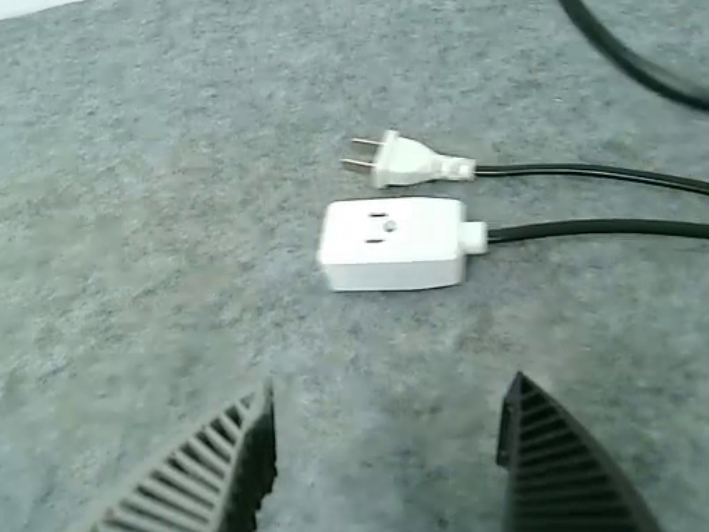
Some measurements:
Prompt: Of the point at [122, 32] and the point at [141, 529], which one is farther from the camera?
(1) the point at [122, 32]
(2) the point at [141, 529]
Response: (1) the point at [122, 32]

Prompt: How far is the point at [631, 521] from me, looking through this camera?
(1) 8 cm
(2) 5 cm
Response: (1) 8 cm

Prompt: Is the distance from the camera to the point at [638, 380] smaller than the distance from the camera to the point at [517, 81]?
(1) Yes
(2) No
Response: (1) Yes

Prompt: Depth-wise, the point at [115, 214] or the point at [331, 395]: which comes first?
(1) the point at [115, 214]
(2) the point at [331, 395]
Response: (2) the point at [331, 395]

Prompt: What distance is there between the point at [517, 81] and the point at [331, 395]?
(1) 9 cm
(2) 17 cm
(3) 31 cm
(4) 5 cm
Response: (2) 17 cm

